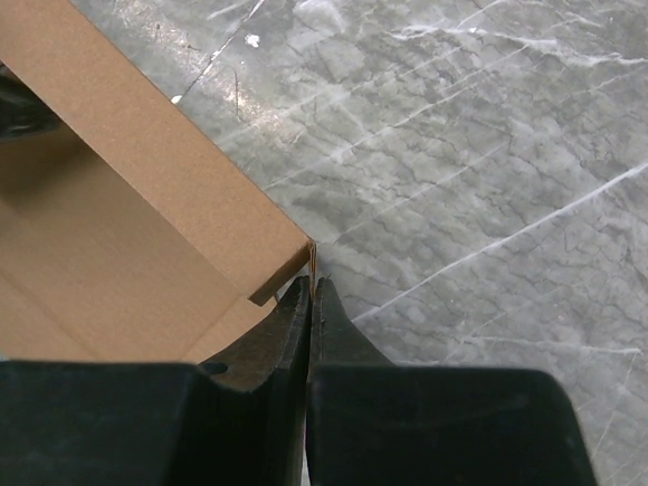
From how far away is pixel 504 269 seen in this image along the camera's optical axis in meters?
0.216

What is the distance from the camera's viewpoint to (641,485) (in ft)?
0.747

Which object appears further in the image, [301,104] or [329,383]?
[301,104]

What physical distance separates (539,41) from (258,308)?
0.611 feet

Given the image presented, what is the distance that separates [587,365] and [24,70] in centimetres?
26.3

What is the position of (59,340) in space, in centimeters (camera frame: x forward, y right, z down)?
(20.4, -12.2, 4.5)

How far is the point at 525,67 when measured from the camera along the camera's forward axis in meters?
0.210

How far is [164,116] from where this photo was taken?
4.80 inches

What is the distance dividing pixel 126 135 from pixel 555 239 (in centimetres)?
19.7

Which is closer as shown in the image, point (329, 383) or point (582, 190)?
point (329, 383)

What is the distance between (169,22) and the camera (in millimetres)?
200

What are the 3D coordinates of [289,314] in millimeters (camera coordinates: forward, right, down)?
(109, -8, 18)

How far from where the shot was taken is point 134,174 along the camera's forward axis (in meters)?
0.120

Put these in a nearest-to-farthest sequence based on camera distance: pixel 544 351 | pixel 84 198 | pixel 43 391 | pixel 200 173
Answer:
pixel 43 391, pixel 200 173, pixel 84 198, pixel 544 351

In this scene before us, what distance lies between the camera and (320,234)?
0.210 meters

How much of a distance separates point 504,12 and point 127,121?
0.601 feet

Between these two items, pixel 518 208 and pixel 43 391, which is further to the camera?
pixel 518 208

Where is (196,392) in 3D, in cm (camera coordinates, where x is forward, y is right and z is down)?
(3.5, -1.0, 1.2)

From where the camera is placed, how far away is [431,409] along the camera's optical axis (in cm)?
3.2

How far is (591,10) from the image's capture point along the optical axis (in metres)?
0.210

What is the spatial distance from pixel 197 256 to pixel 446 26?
0.160 metres

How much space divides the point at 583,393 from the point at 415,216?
0.417 feet

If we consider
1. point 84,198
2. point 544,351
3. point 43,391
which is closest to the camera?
point 43,391
